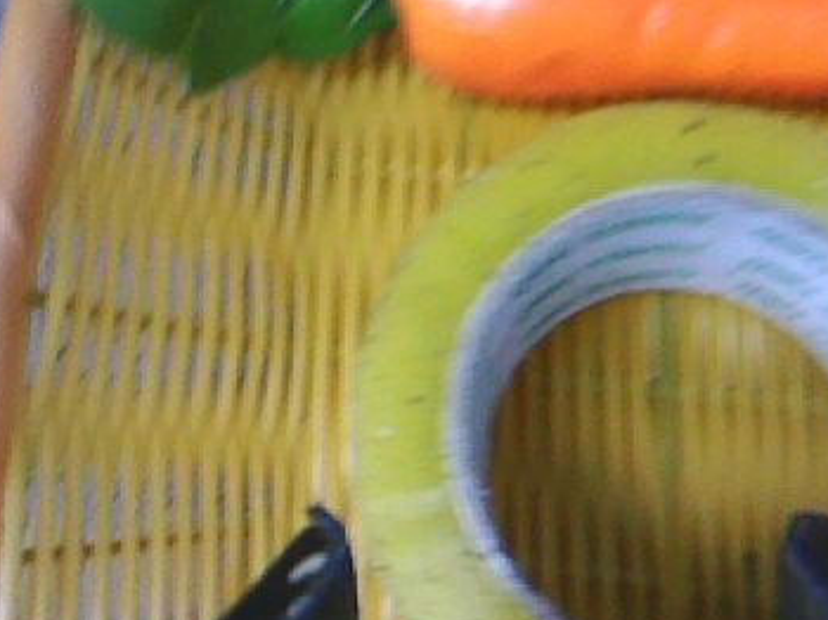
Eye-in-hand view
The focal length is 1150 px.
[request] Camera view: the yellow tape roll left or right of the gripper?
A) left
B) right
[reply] B
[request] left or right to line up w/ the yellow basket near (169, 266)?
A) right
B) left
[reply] B
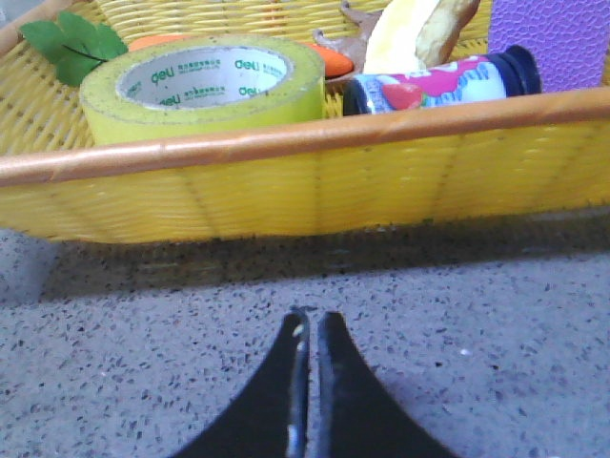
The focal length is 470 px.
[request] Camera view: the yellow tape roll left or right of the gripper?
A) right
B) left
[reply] B
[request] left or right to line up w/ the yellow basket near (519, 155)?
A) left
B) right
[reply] B
